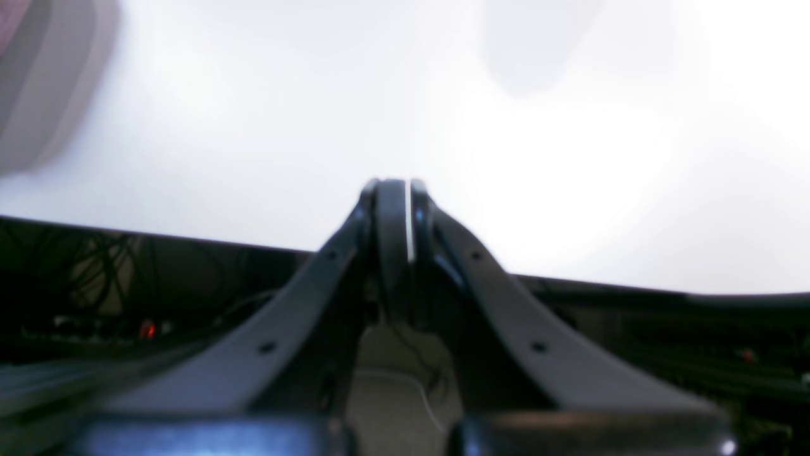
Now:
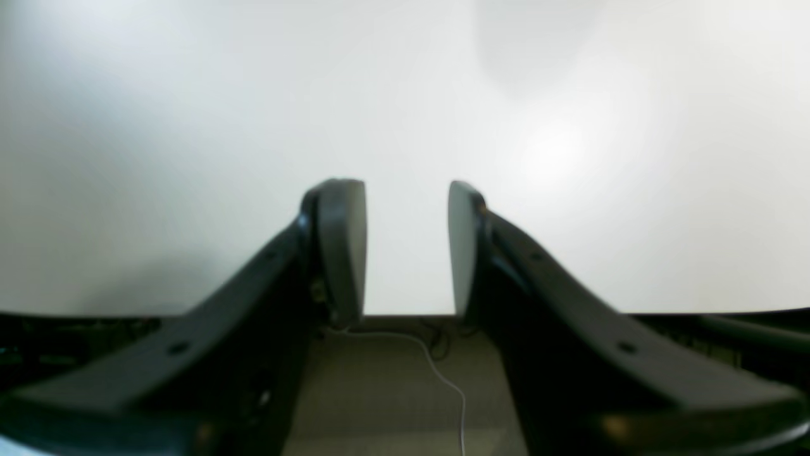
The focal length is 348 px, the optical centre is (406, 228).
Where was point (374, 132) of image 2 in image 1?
[397, 103]
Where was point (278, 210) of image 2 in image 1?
[311, 155]
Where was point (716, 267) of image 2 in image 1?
[699, 250]
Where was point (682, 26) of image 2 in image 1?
[652, 51]
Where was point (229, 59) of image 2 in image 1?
[286, 38]
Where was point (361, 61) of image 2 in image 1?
[389, 50]
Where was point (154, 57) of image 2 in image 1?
[228, 31]
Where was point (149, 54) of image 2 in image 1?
[224, 28]
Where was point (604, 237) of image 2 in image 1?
[593, 211]
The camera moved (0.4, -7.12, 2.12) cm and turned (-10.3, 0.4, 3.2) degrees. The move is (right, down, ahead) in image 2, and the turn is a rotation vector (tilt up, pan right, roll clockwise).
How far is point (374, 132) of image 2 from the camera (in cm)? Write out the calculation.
Same point in image 1: (397, 103)
Lens distortion: small
With the camera's turn undone = (397, 103) rotated by (10.3, -0.4, -3.2) degrees = (384, 27)
Shift in y = 27 - 132 = -105 px
Pixels from centre = 27 - 228 = -201 px
Depth = (focal length · move down - pixels from centre · move ahead) / shift = (348 · (-7.12) - (-201) · 2.12) / (-105) = (-2477.76 - (-426.12)) / (-105) = -2051.64 / (-105) = 19.5 cm
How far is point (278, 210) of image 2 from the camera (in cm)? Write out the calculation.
Same point in image 1: (311, 155)
Lens distortion: small
With the camera's turn undone = (311, 155) rotated by (10.3, -0.4, -3.2) degrees = (297, 92)
Shift in y = 92 - 210 = -118 px
Pixels from centre = 92 - 228 = -136 px
Depth = (focal length · move down - pixels from centre · move ahead) / shift = (348 · (-7.12) - (-136) · 2.12) / (-118) = (-2477.76 - (-288.32)) / (-118) = -2189.44 / (-118) = 18.6 cm
